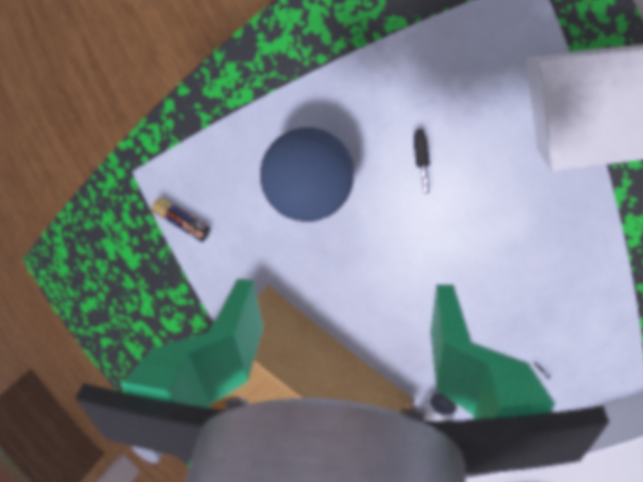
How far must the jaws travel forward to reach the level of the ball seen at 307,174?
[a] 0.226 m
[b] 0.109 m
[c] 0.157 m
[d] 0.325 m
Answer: b
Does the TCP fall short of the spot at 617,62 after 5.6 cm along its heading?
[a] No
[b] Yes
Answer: b
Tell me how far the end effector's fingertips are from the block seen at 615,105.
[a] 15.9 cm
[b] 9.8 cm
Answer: a
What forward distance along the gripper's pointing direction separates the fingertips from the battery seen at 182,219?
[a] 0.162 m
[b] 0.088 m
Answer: a
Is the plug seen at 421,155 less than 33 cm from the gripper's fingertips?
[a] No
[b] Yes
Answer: b
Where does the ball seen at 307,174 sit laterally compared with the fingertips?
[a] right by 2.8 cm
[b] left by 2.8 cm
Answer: b
